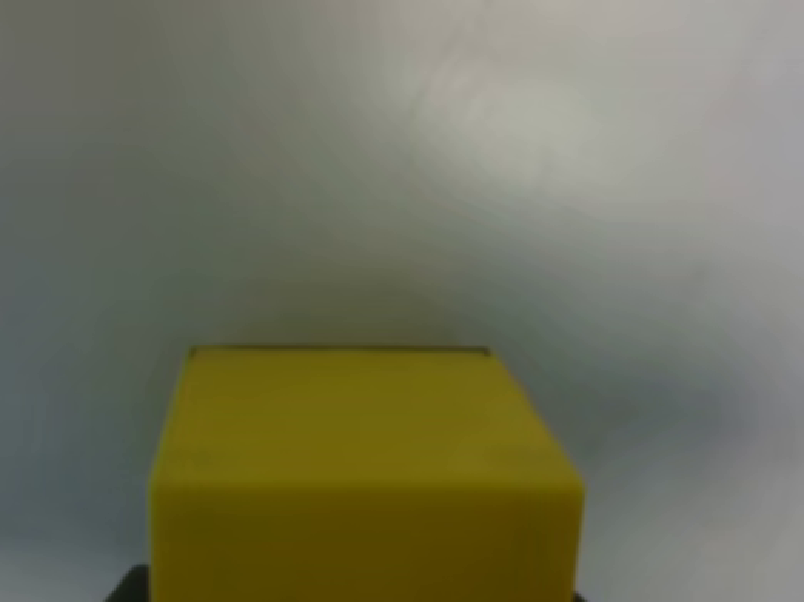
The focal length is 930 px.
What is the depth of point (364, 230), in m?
0.131
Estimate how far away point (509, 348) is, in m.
0.139
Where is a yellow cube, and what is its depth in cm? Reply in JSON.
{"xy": [361, 539], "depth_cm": 8.9}
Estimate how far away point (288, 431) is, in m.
0.099
